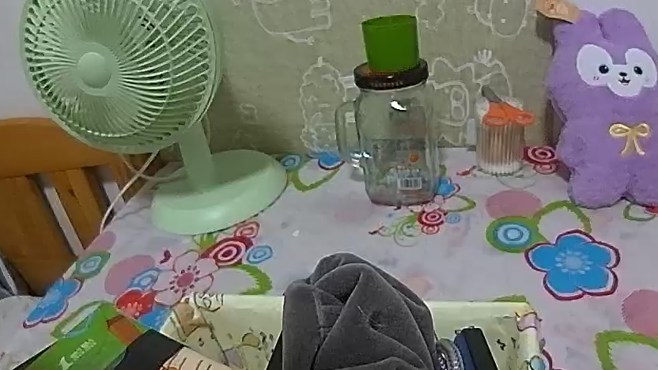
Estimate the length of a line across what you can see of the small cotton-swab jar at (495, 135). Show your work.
Actual size: about 5.4 cm
Edges: (476, 135), (524, 135)
Size in the image = 524 - 476 = 48 px
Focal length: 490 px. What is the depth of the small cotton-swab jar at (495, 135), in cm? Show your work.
Distance from the camera = focal length * actual size / size in the image = 490 * 5.4 / 48 = 55.1 cm
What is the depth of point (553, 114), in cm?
57.3
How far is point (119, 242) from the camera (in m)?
0.515
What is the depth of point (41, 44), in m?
0.356
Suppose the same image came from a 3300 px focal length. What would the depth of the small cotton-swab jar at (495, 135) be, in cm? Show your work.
Distance from the camera = focal length * actual size / size in the image = 3300 * 5.4 / 48 = 371.2 cm
